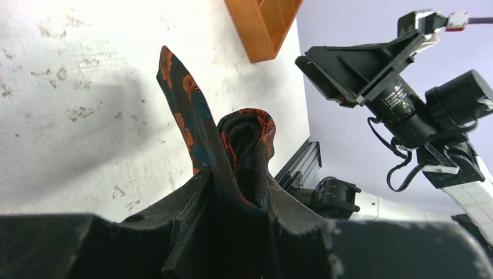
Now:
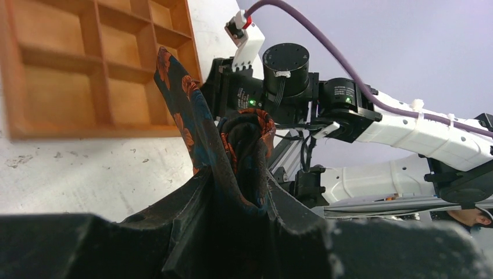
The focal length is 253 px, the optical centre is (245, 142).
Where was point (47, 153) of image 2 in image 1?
[108, 111]
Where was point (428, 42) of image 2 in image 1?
hidden
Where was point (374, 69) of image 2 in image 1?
hidden
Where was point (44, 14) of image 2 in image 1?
out of view
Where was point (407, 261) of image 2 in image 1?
on the gripper
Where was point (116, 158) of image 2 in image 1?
[172, 132]
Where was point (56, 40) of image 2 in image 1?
out of view
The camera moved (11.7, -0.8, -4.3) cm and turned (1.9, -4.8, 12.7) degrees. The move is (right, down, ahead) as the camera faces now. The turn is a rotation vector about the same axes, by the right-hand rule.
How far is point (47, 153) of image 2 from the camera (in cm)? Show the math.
Match in image 1: (108, 111)
Lens distortion: small
Without the rotation = (108, 111) rotated by (-1.9, 4.8, -12.7) degrees = (132, 148)
Disparity in x = 132 - 47 = 85 px
Pixels from centre = 132 - 245 = -113 px
Depth = (focal length * move right - pixels from centre * move ahead) / disparity = (253 * 11.7 - (-113) * (-4.3)) / 85 = (2960.1 - 485.9) / 85 = 2474.2 / 85 = 29.1 cm
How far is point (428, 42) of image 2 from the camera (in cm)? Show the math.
Match in image 1: hidden, so can't triangulate
Depth by eye: about 62.6 cm
